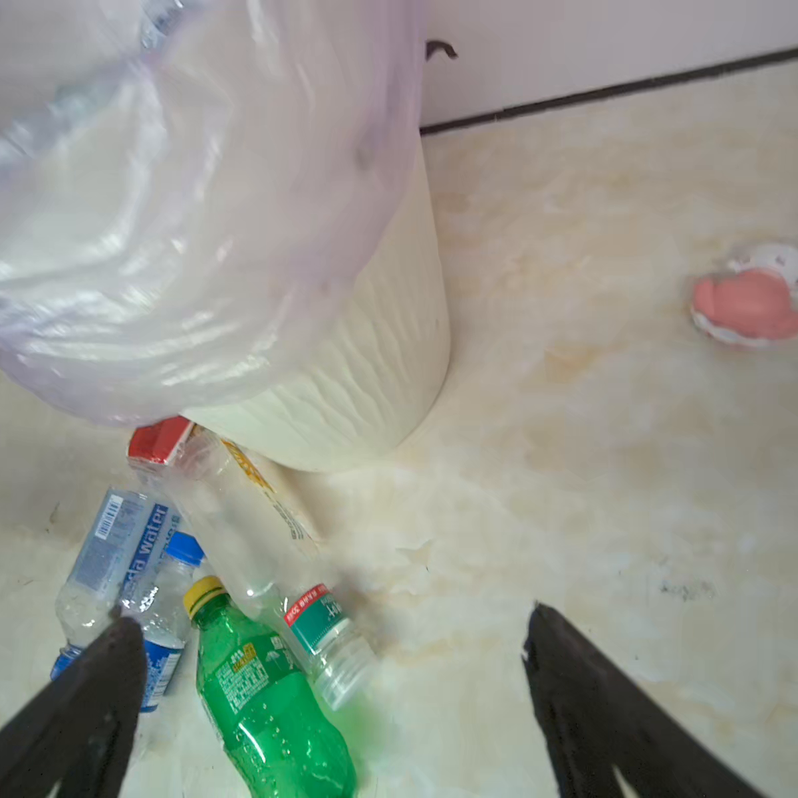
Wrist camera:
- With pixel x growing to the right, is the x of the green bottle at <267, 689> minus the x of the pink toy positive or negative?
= negative
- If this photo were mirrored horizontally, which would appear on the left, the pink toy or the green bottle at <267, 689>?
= the pink toy
